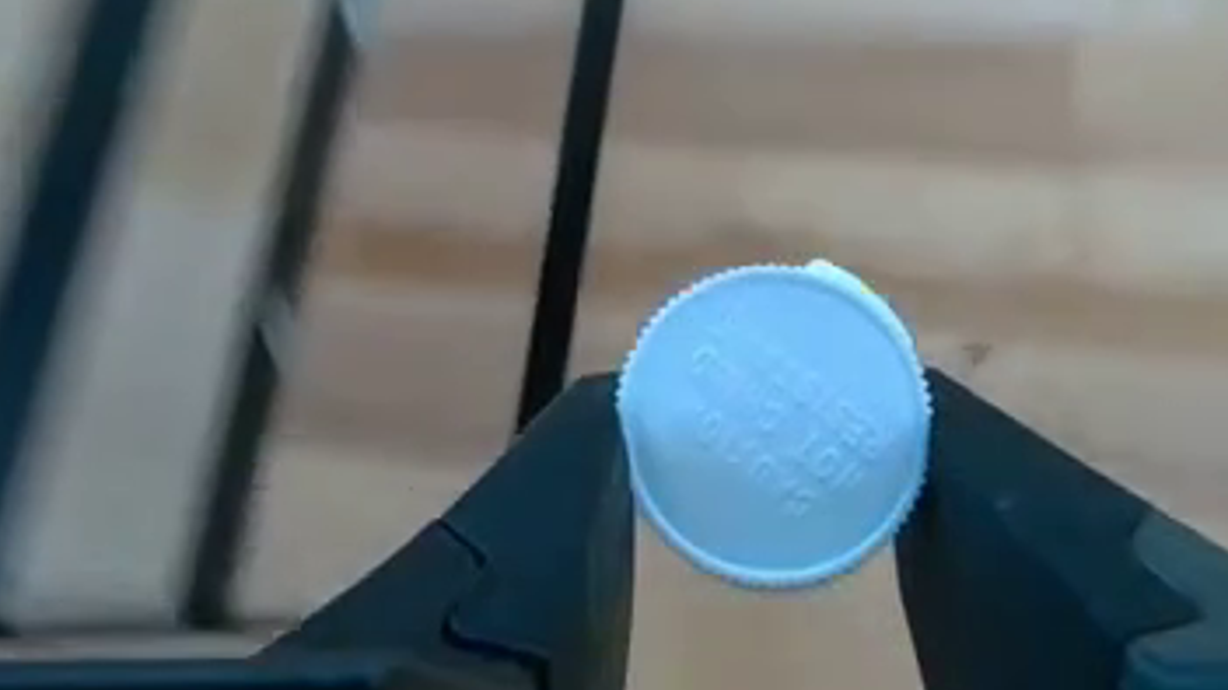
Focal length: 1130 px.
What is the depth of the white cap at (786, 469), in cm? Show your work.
True size ≈ 2.6 cm
Edge pixels: (746, 267), (809, 583)
Size in pixels = √((809 - 746)² + (583 - 267)²) = 322 px
Depth = focal length · true size / size in pixels = 1130 · 2.6 / 322 = 9.1 cm
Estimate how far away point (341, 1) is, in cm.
14.8
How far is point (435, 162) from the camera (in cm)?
30.4
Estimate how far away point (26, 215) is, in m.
0.11
